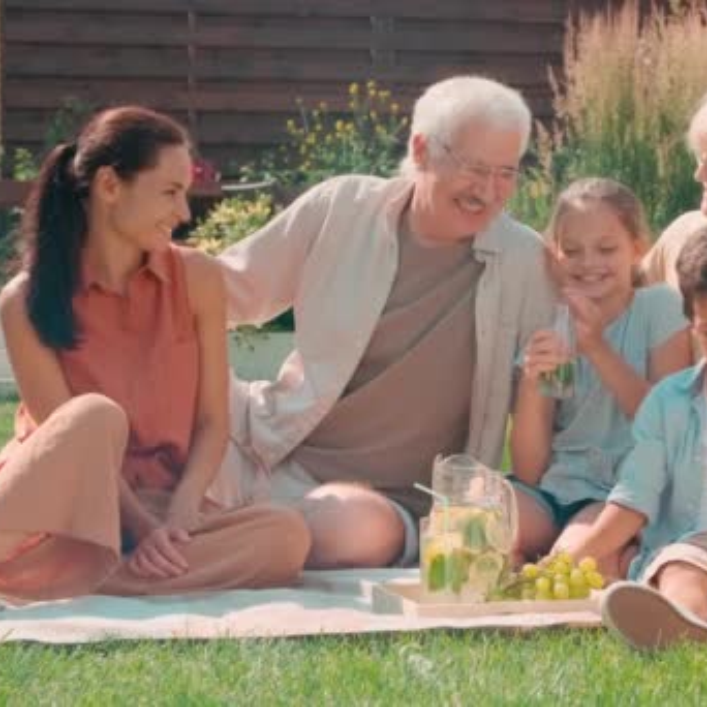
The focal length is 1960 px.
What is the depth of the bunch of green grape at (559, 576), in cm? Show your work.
Opposite edges: (503, 583), (606, 583)
Real span ≈ 21.5 cm
Apparent span = 606 − 503 = 103 px
Depth = focal length × real span / apparent span = 1960 × 21.5 / 103 = 409.1 cm
